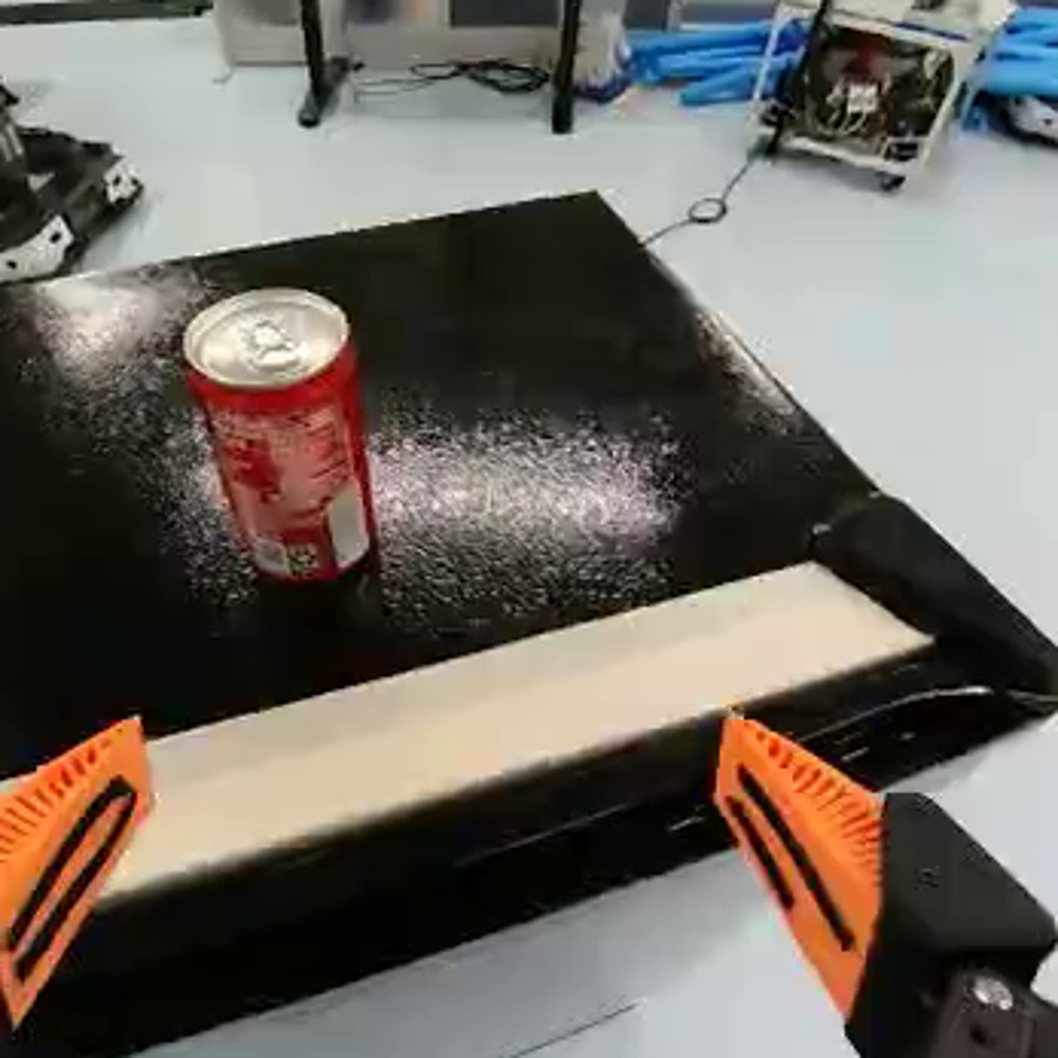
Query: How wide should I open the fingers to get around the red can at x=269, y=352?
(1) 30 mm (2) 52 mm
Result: (2) 52 mm
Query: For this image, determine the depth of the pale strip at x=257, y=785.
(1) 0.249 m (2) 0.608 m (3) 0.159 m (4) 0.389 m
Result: (1) 0.249 m
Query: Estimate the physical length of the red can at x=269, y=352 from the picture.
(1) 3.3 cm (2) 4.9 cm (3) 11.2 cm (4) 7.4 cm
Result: (3) 11.2 cm
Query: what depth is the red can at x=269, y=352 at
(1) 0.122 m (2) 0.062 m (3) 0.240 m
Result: (3) 0.240 m
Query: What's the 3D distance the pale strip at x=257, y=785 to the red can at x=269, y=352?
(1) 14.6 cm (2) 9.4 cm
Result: (1) 14.6 cm
